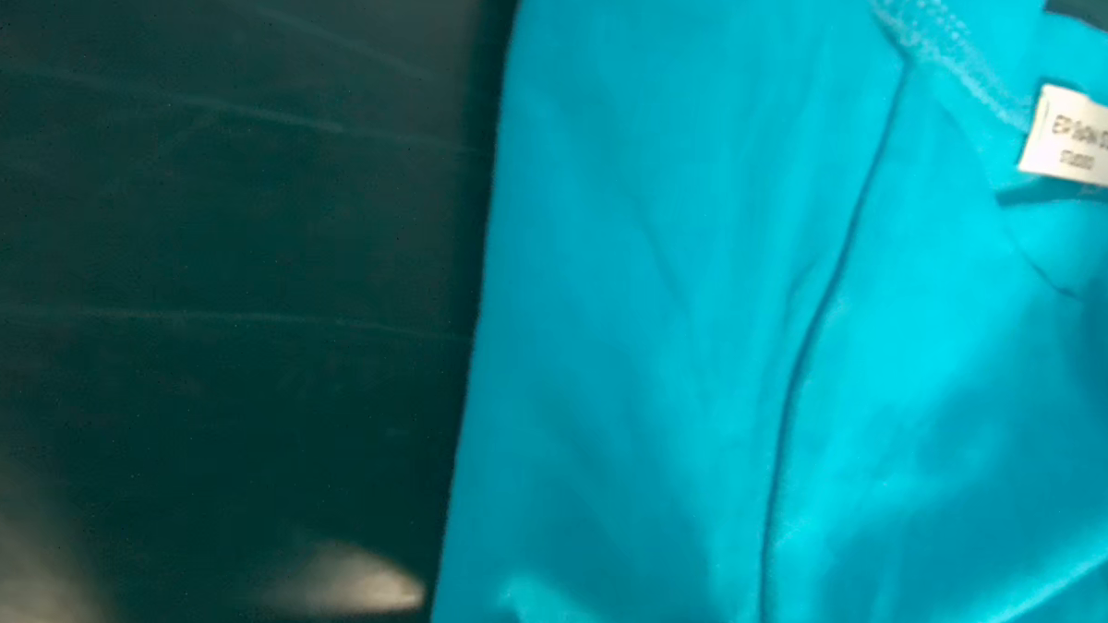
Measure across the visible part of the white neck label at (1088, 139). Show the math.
Physical size ≈ 1.6 cm
Edge pixels: (1076, 182), (1099, 104)
Size in pixels = √((1099 − 1076)² + (182 − 104)²) = 81 px
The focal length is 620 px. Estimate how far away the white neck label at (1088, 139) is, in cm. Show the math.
Depth = focal length × physical size / size in pixels = 620 × 1.6 / 81 = 12.2 cm
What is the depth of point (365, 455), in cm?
8.2
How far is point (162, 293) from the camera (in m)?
0.068
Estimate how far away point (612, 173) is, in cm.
8.1
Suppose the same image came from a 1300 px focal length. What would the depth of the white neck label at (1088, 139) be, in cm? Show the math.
Depth = focal length × physical size / size in pixels = 1300 × 1.6 / 81 = 25.7 cm
